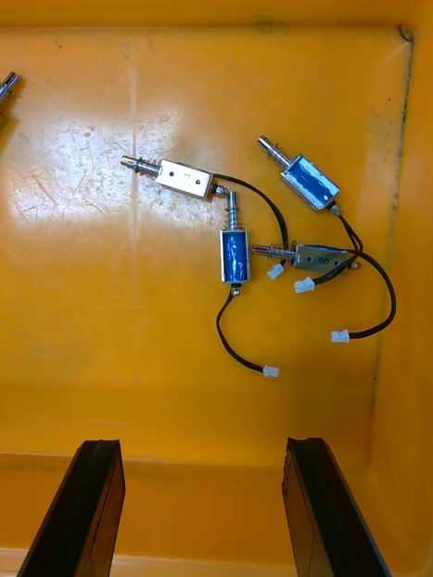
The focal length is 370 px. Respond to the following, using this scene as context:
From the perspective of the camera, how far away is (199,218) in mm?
214

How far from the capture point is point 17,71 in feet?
0.66

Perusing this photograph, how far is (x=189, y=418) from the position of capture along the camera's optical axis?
24.0 centimetres

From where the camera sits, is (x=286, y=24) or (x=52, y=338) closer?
(x=286, y=24)

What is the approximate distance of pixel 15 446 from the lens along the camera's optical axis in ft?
0.81

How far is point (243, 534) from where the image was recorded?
0.20 metres

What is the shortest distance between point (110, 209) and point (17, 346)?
0.11 metres

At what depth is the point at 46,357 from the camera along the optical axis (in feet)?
0.77

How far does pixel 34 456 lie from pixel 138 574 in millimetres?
109

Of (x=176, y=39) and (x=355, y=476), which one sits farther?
(x=355, y=476)

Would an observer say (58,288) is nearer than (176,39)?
No

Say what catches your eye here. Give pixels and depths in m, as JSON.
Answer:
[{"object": "yellow bin", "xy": [85, 344], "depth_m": 0.232}]

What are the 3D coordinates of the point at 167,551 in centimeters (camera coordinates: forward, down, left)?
(18.7, 13.5, 2.5)

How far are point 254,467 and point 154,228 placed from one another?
0.17 meters

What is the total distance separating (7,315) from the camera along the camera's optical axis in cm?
22.9

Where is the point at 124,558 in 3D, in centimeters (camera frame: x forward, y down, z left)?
(18.5, 13.7, 4.7)

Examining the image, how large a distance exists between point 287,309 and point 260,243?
44 mm

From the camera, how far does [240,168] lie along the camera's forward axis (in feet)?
0.68
